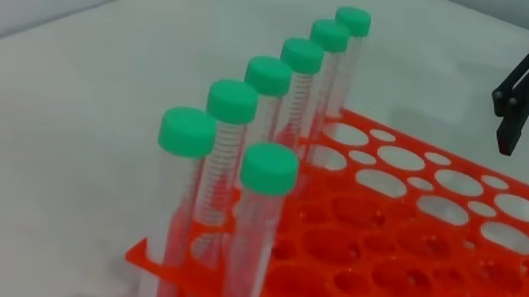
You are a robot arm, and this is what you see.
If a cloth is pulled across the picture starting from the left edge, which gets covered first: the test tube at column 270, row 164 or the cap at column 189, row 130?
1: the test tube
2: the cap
2
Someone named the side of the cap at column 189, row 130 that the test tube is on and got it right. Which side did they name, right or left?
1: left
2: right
2
